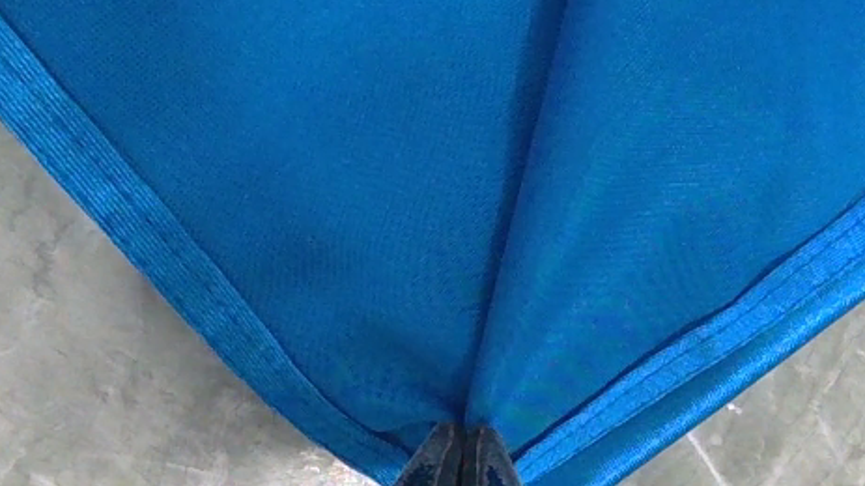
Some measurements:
Distance between end-effector fingertips and the cloth located at (510, 148)?
1: 9 cm
2: 5 cm
3: 3 cm
2
